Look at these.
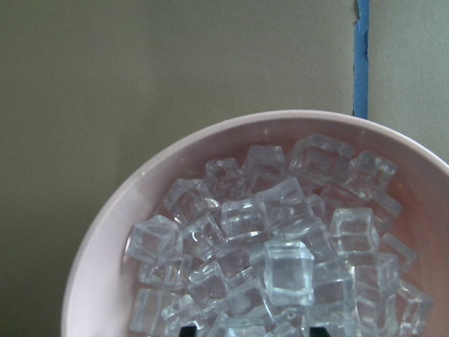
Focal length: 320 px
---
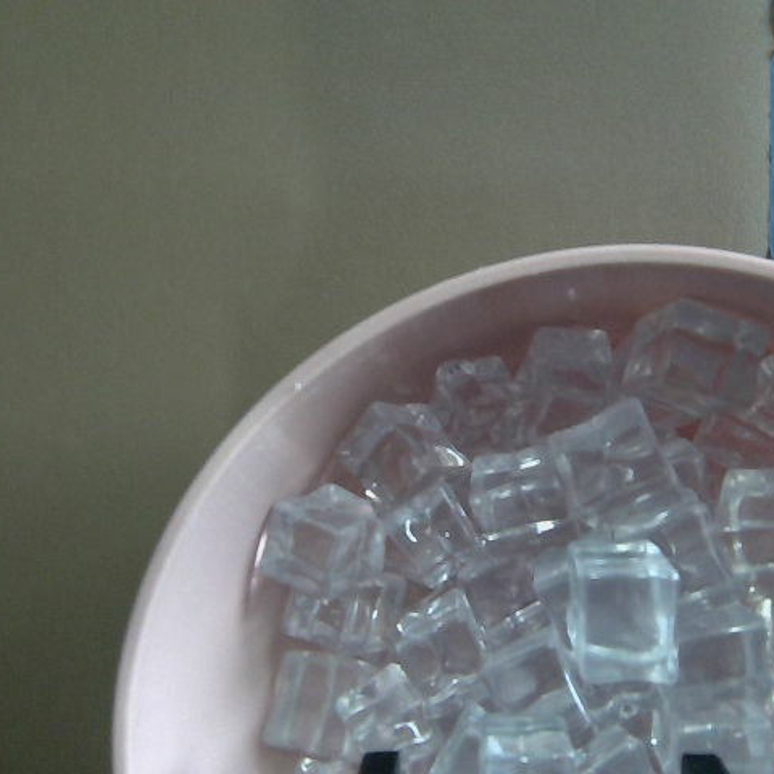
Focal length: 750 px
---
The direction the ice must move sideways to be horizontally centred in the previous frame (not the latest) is right.
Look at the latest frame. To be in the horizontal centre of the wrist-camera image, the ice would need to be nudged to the left.
